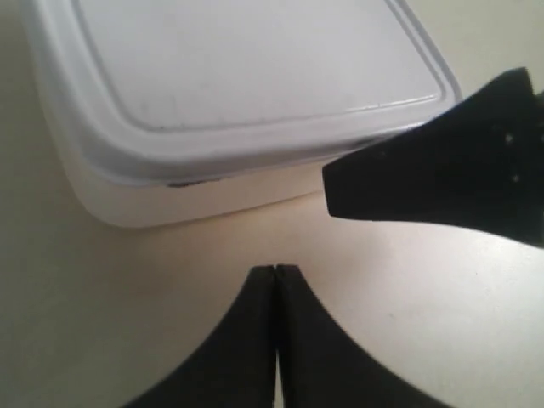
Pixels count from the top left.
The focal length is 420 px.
Prompt: Identify whichever of the point at (211, 393) and the point at (82, 365) lies farther from the camera.
Response: The point at (82, 365).

Prompt: What's the range from the camera to the point at (502, 36), in m?
Response: 0.448 meters.

Prompt: Can you measure the point at (319, 87) to the point at (502, 36), in m?
Response: 0.406 meters.

Prompt: I'm checking: the point at (420, 161) further than 0.3 meters from the camera?
Response: No.

